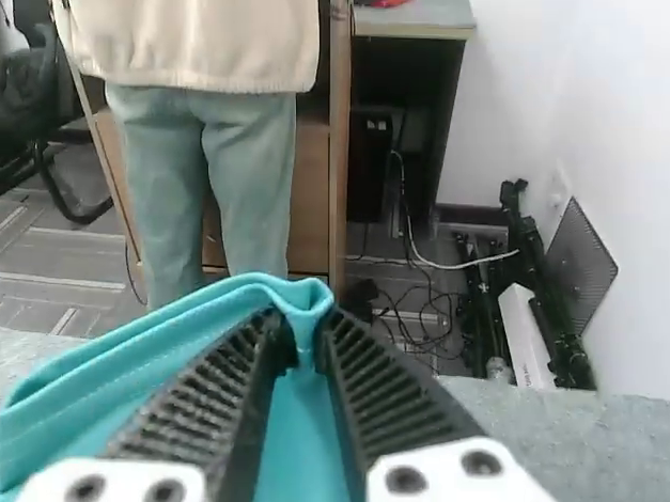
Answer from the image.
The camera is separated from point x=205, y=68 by 0.7 m.
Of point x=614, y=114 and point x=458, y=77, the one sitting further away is point x=458, y=77.
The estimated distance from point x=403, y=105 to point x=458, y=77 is 0.2 m.
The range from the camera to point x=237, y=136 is 0.8 m.
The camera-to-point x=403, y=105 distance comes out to 1.5 m.
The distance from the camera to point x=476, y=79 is 1.4 m.
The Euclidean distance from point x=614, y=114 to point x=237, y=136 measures 0.8 m.
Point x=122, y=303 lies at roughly 1.3 m from the camera.
